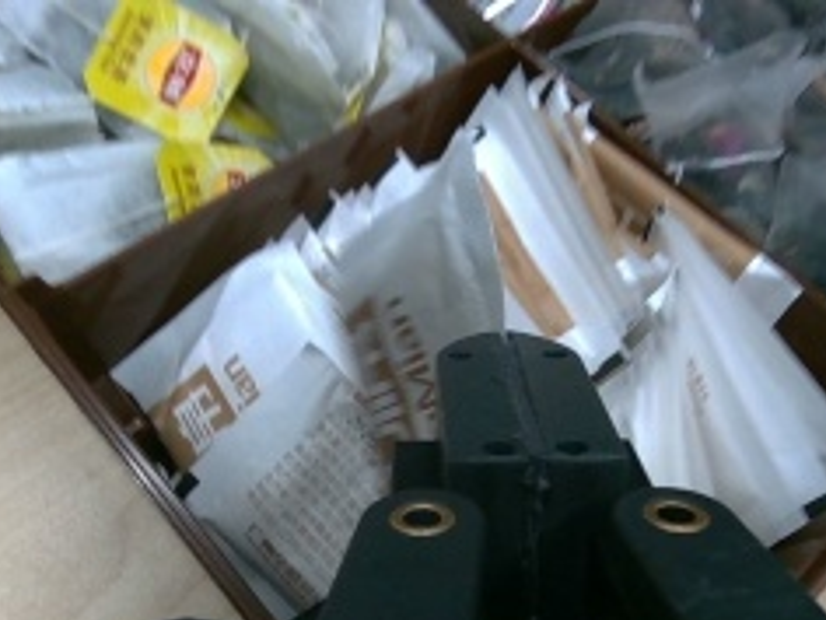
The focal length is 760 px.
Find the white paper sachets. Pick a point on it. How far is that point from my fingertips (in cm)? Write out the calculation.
Where the fingertips would meet: pixel (481, 387), depth ≈ 10.8 cm
White paper sachets: pixel (302, 404), depth ≈ 14.6 cm
Ahead = object depth − fingertip depth = 14.6 − 10.8 = 3.8 cm
Right of the fingertips ≈ -3.3 cm
Down from the fingertips ≈ 0.2 cm
Straight-line distance = √(ahead² + right² + down²) = √(3.8² + (-3.3)² + 0.2²) = 5.0 cm
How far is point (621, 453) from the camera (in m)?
0.088
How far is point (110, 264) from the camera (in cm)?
14.3
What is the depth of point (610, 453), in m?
0.088
